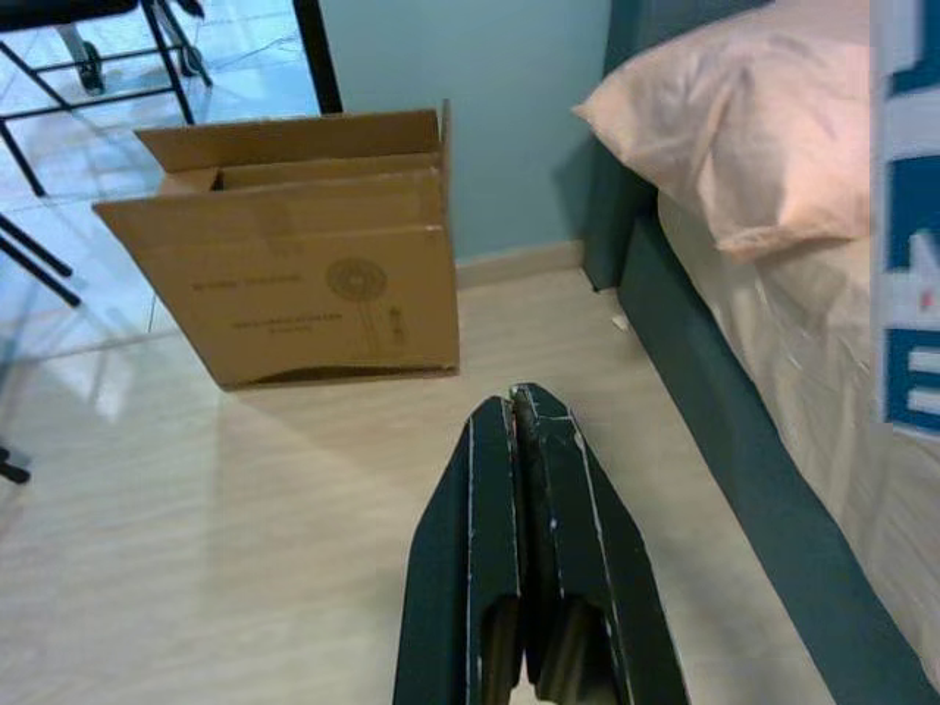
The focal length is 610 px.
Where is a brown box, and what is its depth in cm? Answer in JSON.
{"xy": [291, 238], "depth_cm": 78.6}
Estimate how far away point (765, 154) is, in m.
0.57
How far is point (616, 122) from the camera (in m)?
0.76
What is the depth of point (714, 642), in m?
0.76
